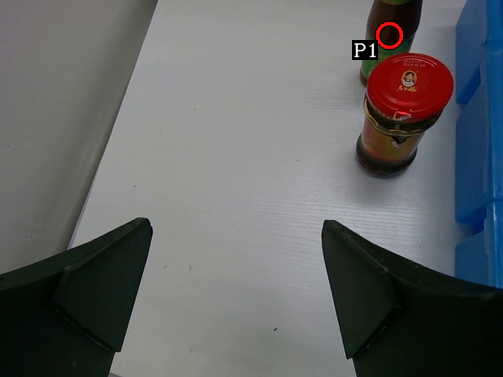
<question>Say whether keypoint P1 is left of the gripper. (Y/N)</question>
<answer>N</answer>
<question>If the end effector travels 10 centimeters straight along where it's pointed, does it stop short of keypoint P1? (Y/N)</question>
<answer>Y</answer>
